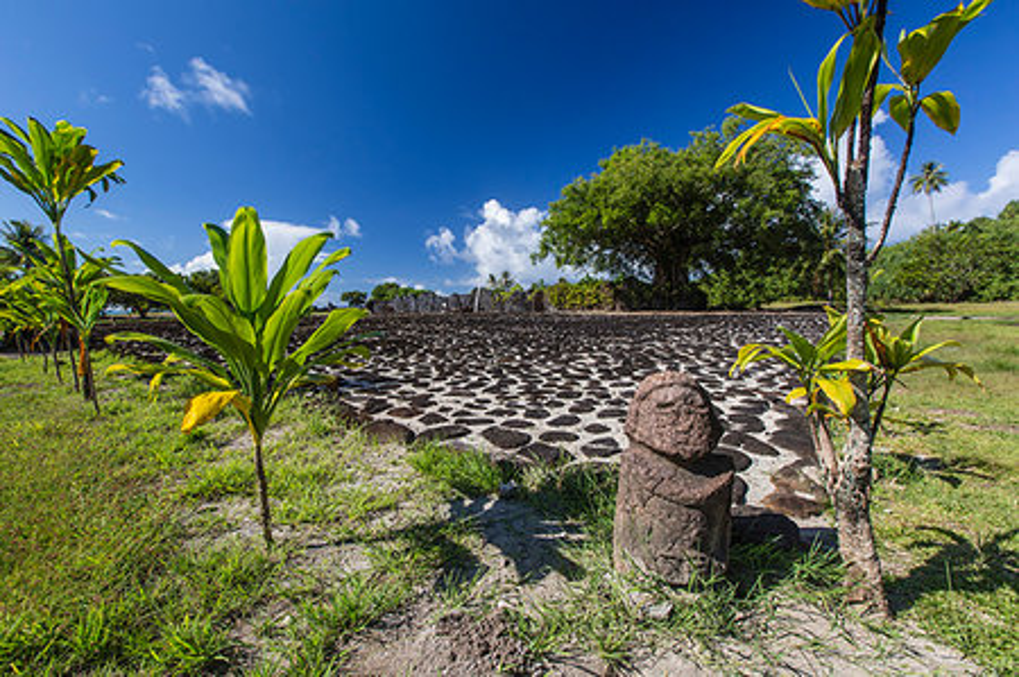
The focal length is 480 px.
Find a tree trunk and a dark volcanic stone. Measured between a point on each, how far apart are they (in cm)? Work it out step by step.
Tree trunk: pixel (859, 417), depth ~ 150.4 cm
Dark volcanic stone: pixel (764, 528), depth ~ 188.4 cm
Difference across the image ~ 50.6 cm
Depth difference = 188.4 - 150.4 = 38.0 cm
Total distance = sqrt(difference across the image**2 + depth difference**2) = sqrt(50.6**2 + 38.0**2) = 63.3 cm
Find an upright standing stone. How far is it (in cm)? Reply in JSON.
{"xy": [673, 483], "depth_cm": 155.5}
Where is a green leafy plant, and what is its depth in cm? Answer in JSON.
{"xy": [245, 329], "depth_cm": 168.2}
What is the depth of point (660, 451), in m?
1.589
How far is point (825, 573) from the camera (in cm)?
167.8
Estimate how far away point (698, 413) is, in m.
1.549
